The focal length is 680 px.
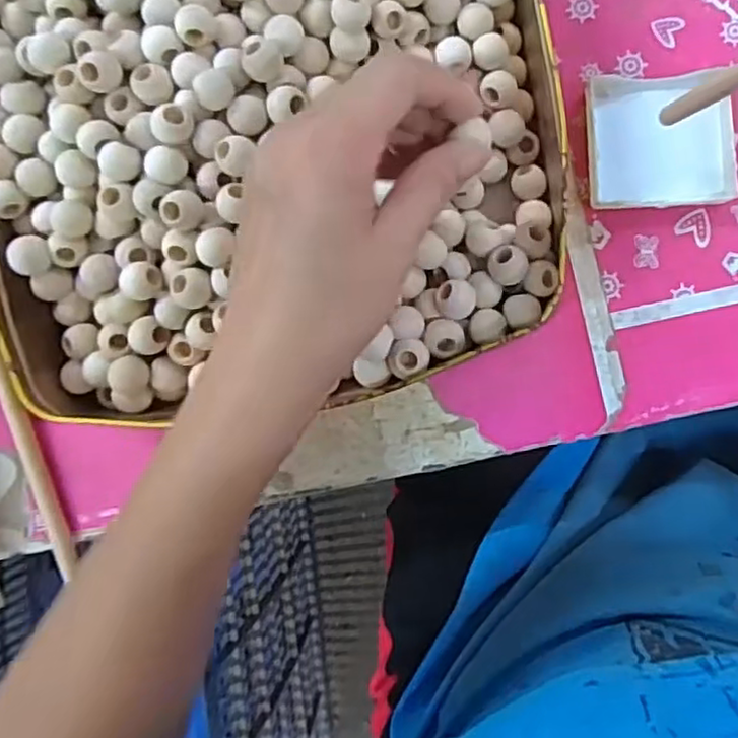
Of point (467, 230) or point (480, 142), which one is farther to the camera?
point (467, 230)

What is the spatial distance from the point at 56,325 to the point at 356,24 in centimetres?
22.1

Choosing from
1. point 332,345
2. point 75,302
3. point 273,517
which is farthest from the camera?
point 273,517

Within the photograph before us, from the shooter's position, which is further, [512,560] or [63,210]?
[512,560]

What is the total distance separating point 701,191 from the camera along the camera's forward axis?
343 mm

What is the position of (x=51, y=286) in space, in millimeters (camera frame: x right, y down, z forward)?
(-159, -45, 367)

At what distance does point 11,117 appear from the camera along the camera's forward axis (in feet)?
1.15

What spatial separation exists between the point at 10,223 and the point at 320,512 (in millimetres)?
793

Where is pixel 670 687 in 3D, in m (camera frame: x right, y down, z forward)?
(0.122, 0.126, 0.281)

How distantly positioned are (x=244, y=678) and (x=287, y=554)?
0.641 ft

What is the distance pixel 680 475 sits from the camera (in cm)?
44.1

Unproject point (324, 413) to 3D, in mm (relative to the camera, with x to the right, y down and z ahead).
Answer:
(-23, 22, 394)

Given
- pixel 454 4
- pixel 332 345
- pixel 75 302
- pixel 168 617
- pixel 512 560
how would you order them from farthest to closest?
pixel 512 560, pixel 75 302, pixel 454 4, pixel 168 617, pixel 332 345

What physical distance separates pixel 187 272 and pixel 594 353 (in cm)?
21.6

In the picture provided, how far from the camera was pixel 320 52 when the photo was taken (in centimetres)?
33.0

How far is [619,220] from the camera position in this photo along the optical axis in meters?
0.36

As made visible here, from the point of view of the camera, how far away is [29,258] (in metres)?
0.35

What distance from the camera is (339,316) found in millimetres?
249

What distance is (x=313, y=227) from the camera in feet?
0.78

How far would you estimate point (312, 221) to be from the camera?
23.6cm

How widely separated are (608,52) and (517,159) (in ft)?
0.28

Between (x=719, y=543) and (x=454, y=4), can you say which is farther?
(x=719, y=543)

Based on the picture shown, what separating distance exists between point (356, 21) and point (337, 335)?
0.555ft
